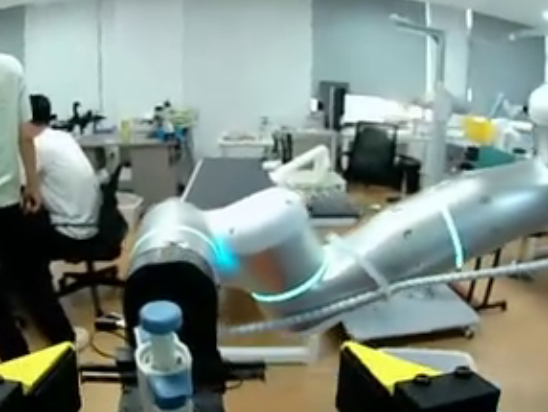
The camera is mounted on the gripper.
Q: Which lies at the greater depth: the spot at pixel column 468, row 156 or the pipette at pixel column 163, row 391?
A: the spot at pixel column 468, row 156
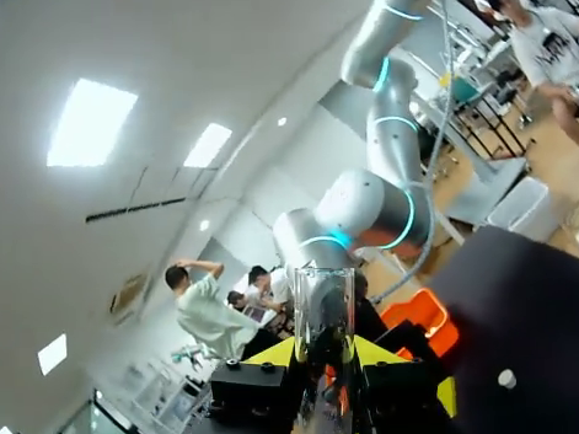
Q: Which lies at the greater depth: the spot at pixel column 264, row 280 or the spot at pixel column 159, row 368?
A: the spot at pixel column 159, row 368
